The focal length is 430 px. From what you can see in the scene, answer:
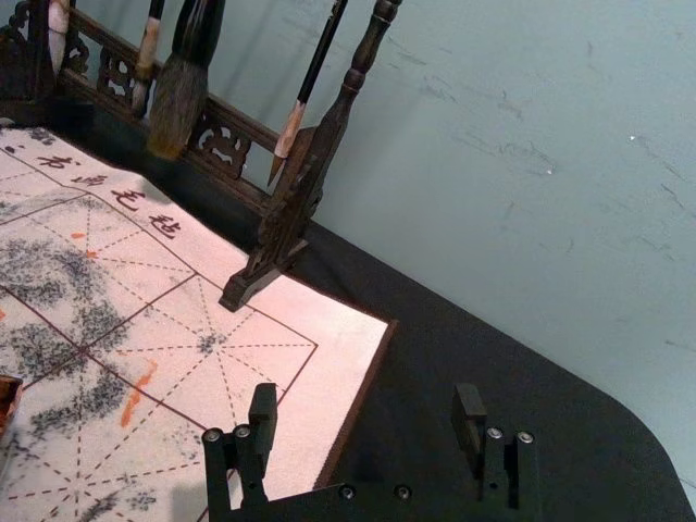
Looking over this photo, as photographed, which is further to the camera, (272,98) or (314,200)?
(272,98)

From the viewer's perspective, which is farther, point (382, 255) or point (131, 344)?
point (382, 255)

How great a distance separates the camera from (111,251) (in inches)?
11.03

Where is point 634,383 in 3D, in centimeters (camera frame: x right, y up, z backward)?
(27.8, -11.8, -40.8)

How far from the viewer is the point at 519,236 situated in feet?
1.28

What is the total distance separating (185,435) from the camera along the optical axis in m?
0.21

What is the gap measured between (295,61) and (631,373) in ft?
1.42

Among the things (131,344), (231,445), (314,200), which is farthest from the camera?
(314,200)

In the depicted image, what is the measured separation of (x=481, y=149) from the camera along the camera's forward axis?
37.1cm

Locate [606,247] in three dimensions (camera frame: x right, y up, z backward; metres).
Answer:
(0.227, 0.012, -0.370)

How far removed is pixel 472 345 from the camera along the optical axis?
0.38 meters

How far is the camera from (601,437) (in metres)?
0.36

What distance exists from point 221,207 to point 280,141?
131 mm

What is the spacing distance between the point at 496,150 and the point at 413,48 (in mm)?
111

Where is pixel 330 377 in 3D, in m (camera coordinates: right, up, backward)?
(-0.010, -0.076, -0.278)

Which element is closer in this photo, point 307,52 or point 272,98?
point 307,52

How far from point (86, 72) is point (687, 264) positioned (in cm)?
55.8

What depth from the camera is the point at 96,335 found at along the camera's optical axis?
0.763 ft

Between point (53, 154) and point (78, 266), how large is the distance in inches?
5.70

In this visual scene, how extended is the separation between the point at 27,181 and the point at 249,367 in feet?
0.71

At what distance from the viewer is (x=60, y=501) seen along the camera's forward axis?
6.69 inches

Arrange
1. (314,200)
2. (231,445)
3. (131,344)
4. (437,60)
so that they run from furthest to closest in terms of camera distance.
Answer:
(437,60) → (314,200) → (131,344) → (231,445)

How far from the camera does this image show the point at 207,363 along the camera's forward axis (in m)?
0.25
